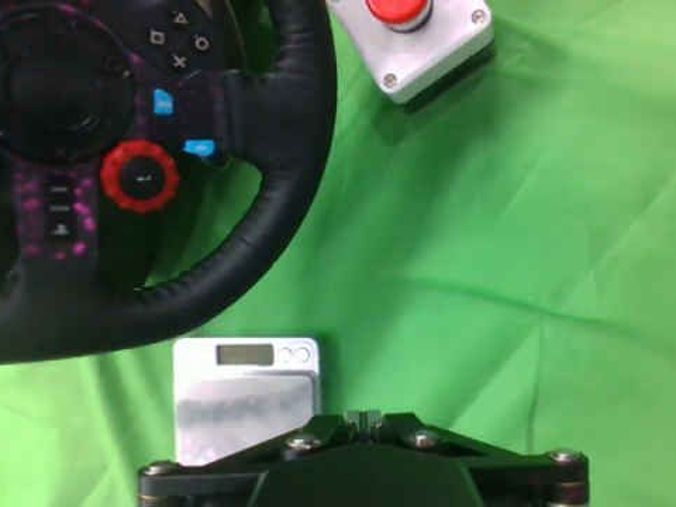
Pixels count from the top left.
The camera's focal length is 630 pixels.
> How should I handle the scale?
Lift it gently by its sides and avoid pressing down on the weighing plate.
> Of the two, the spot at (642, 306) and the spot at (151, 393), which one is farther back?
the spot at (151, 393)
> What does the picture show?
A black gaming steering wheel, a small silver digital scale and a red push button on a pale box lie on green cloth, with a dark gripper at the bottom edge.
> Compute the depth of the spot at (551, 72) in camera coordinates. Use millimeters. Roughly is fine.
389 mm
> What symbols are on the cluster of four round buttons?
Triangle, square, circle and cross
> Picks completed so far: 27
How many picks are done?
27 picks have been completed so far.
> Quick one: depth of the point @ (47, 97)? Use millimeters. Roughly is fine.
299 mm
